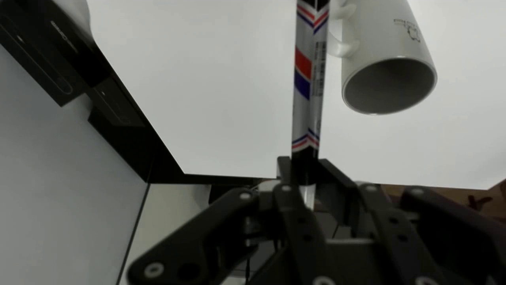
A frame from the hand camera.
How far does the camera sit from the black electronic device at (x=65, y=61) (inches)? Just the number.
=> 22.8
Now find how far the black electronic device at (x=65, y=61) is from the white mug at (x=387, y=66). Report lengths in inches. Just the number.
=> 23.2
